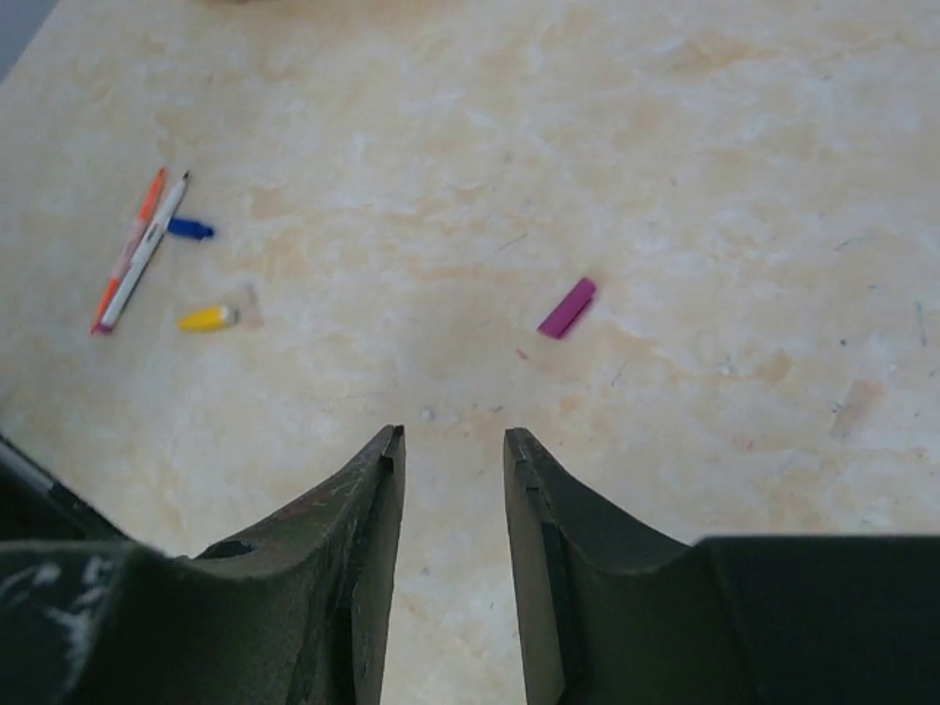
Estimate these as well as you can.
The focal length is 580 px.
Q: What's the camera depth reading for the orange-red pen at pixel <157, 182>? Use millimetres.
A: 438mm
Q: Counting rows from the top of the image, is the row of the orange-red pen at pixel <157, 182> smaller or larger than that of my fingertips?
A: Smaller
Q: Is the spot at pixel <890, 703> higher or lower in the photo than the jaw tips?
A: Lower
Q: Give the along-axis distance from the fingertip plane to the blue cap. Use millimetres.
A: 255mm
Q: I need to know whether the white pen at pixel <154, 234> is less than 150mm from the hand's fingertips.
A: No
